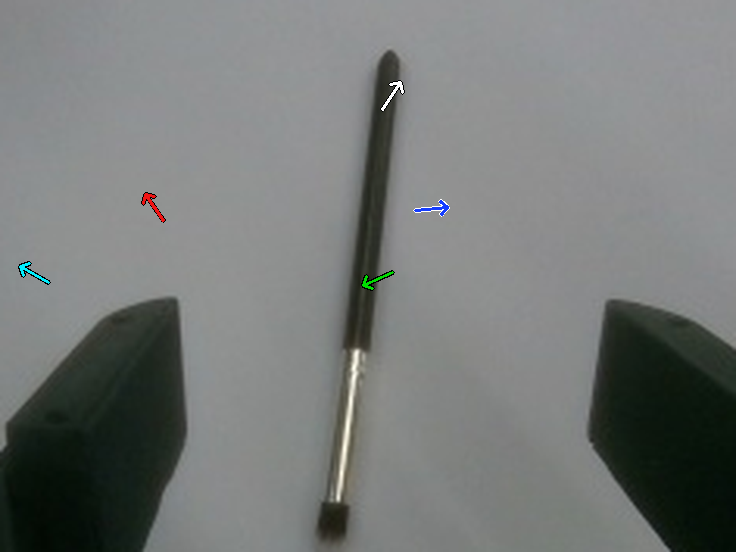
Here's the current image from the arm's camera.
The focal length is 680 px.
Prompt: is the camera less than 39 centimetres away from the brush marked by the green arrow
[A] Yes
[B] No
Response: A

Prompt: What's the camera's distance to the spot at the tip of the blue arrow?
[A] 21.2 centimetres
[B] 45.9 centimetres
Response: A

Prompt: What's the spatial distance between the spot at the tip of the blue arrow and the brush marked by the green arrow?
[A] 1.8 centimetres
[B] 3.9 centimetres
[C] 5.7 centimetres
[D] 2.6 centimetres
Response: B

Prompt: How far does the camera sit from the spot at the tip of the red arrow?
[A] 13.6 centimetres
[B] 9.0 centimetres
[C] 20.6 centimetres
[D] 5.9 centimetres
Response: C

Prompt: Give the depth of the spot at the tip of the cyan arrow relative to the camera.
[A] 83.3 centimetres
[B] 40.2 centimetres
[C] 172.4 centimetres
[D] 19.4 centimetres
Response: D

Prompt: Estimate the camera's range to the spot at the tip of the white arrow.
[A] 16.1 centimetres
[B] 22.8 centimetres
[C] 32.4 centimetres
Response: B

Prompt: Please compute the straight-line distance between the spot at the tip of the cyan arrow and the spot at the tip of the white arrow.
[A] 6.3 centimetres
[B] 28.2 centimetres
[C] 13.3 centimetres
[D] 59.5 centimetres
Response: C

